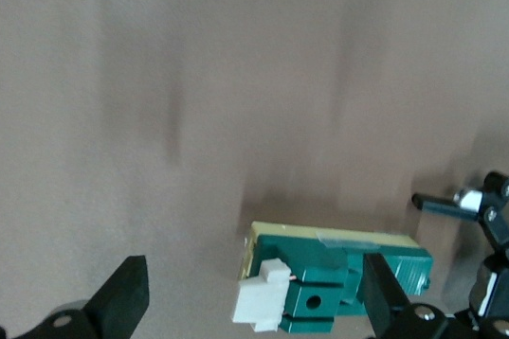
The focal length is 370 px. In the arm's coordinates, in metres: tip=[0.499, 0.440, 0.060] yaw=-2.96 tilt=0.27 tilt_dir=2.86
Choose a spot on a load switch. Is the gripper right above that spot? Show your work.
Load switch: at (339, 273)
Going straight down, the gripper lands at: (237, 205)
Error right in the image ~ 0.049 m
Error up in the image ~ -0.026 m
Image right, in the arm's axes = (cos(yaw), sin(yaw)) = (cos(-2.96), sin(-2.96)) = (-0.984, -0.181)
Image up, in the arm's axes = (-sin(yaw), cos(yaw)) = (0.181, -0.984)
Move = error right * image right + error up * image up = 0.049 * (-0.984, -0.181) + (-0.026) * (0.181, -0.984) = (-0.053, 0.017) m
New position = tip + move = (0.499, 0.440) + (-0.053, 0.017) = (0.446, 0.457) m
Length of the move = sqrt((-0.053)**2 + 0.017**2) = 0.056 m
Lined up (within 0.02 m)? 0.056 >= 0.02, so no
